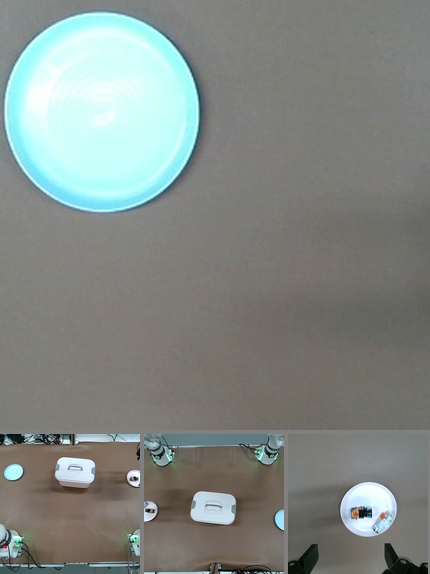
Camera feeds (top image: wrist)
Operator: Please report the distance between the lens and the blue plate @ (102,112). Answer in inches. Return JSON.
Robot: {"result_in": 24.3}
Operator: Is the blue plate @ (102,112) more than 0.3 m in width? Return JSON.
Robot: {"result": false}
